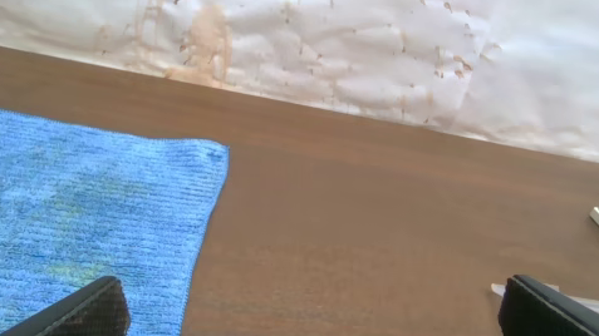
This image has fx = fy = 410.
- depth of the cloth at x=37, y=226: 0.316m
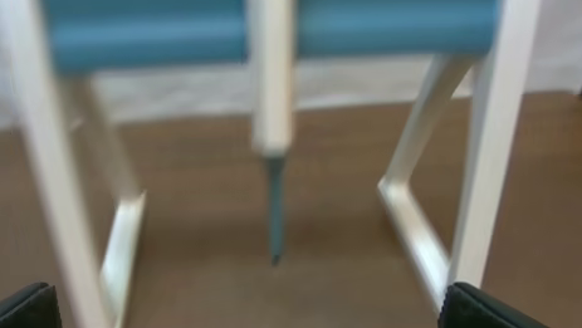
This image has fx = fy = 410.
- depth of the pipette at x=272, y=97: 0.229m
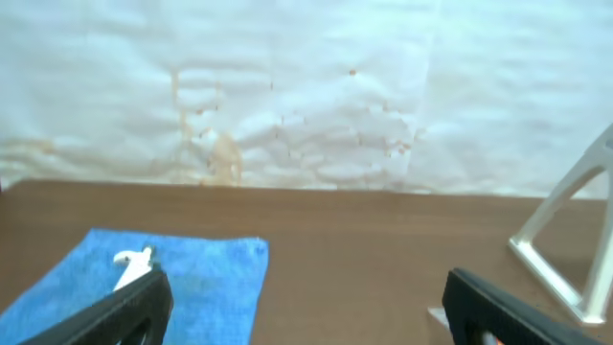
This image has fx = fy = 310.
- depth of the stand at x=565, y=250: 0.552m
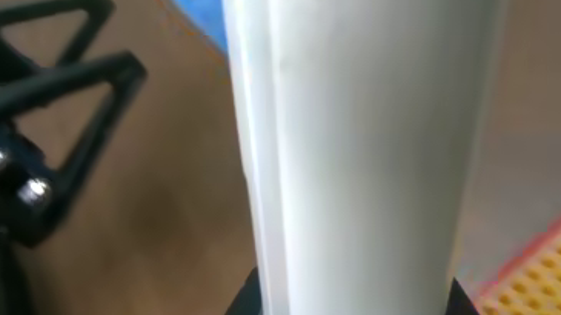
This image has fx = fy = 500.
- depth of point x=535, y=168: 0.303m
